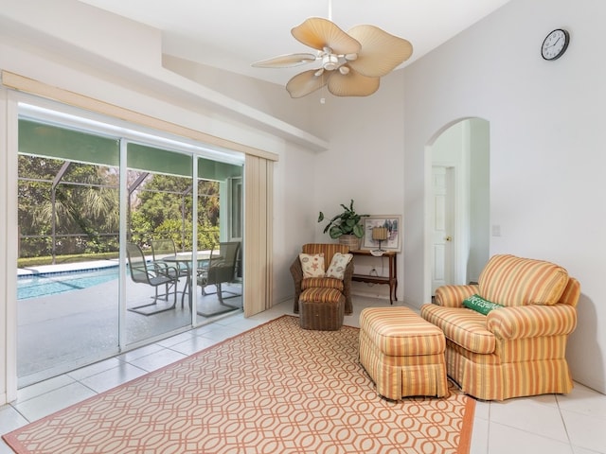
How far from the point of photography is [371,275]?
17.1 feet

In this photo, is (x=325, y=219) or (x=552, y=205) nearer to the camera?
(x=552, y=205)

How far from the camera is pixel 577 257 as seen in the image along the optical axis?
8.32ft

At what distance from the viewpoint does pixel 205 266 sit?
407 cm

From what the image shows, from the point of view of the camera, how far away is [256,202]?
4.41 metres

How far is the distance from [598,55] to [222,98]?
3380mm

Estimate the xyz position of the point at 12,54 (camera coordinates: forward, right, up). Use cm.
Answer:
(219, -204, 121)

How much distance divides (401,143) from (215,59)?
2.95 m

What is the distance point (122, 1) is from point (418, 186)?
3.94 metres

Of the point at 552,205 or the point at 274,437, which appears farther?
the point at 552,205

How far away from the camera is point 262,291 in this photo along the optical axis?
4.56m

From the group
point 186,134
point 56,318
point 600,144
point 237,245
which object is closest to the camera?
point 600,144

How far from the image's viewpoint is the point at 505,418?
2.04 meters

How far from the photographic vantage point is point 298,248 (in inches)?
215

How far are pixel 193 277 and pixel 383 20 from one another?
3.54 meters

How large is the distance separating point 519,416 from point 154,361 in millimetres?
2939

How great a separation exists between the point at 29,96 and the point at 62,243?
1210mm

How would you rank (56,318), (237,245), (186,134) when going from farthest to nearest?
(237,245) → (186,134) → (56,318)

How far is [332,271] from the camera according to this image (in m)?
4.53

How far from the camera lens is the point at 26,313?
2.60 m

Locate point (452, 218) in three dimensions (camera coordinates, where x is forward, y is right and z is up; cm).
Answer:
(544, 260, 14)

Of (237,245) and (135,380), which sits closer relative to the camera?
(135,380)

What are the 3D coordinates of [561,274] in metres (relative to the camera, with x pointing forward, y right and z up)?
(2.29, 1.89, -0.35)
